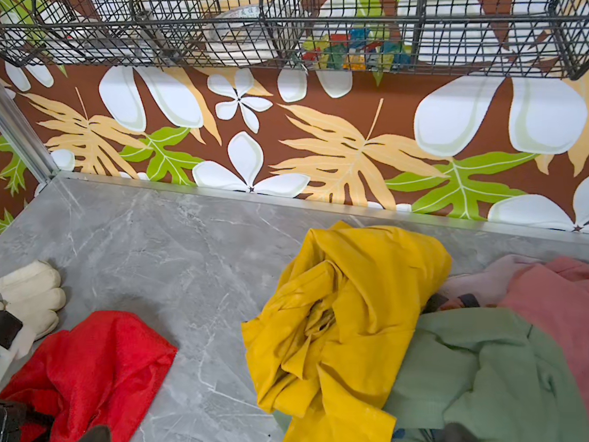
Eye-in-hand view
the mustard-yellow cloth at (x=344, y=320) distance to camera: 335 mm
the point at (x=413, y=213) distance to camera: 594 mm
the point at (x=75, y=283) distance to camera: 541 mm
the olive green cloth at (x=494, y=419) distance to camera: 284 mm
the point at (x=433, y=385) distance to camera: 315 mm
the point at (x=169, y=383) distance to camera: 428 mm
